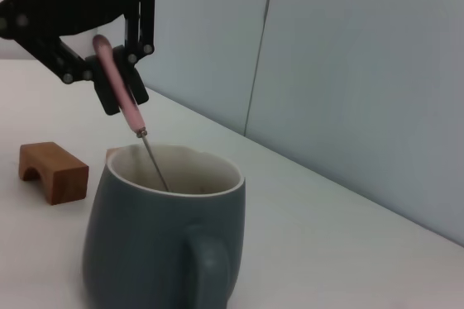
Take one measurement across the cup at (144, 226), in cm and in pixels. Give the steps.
Physical span: about 8.8 cm
Edges: (88, 225), (243, 230)
Apparent span = sqrt((243 - 88)^2 + (230 - 225)^2) = 155 px
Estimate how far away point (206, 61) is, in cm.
72.5
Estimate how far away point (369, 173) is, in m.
0.549
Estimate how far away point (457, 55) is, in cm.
47.3
